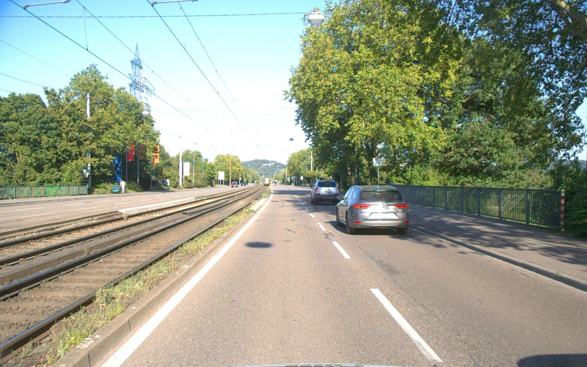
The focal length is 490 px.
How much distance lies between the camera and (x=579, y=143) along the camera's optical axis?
71.3 feet

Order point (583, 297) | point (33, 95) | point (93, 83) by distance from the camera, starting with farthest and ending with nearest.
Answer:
point (93, 83) → point (33, 95) → point (583, 297)

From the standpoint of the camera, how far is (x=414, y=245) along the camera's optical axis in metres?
12.2

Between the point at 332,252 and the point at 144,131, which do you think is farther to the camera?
the point at 144,131

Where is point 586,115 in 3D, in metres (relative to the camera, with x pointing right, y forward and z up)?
(13.20, 22.58, 2.84)

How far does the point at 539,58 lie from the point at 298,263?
50.6ft

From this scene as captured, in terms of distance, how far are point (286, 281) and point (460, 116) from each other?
49136 mm

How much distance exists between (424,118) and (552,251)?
44.6 metres

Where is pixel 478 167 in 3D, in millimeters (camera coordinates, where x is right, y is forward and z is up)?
(19486, 53558, 1362)

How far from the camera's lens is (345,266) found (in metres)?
9.17

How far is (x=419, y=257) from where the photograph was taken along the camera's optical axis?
10.3 m

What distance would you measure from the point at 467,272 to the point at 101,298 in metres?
5.97

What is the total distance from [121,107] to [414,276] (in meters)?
63.9

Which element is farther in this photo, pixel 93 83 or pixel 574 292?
pixel 93 83

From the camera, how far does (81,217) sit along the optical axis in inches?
847

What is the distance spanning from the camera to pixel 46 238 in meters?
14.8

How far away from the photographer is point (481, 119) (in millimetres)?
54988

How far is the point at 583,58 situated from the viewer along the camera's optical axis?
65.2 ft

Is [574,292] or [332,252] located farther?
[332,252]

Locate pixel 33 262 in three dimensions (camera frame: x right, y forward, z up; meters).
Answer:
(-5.29, 9.84, -1.56)

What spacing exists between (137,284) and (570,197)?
42.5 feet

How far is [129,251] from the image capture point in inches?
485

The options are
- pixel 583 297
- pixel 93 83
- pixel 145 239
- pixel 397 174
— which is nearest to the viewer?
pixel 583 297
